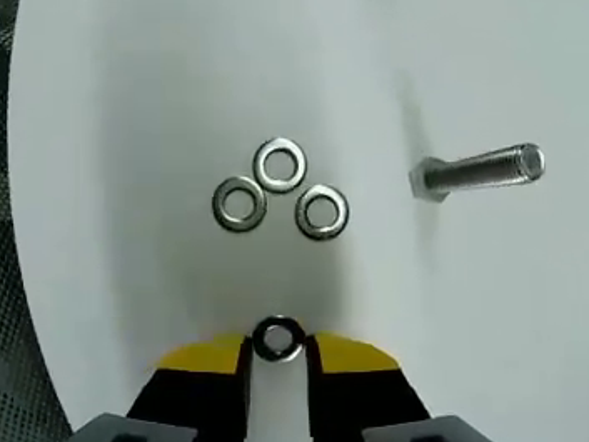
Edge to edge, how wide is the washer at pixel (x=279, y=145)? A rough figure will do. Reply in plain English. The washer at pixel (x=279, y=145) is approximately 19 millimeters in width.
From the camera's point of view, which is nearer: the small bolt at pixel (x=516, y=165) or the washer at pixel (x=279, y=145)? Reply in plain English. When the small bolt at pixel (x=516, y=165) and the washer at pixel (x=279, y=145) are compared by distance to the camera, the closer is the small bolt.
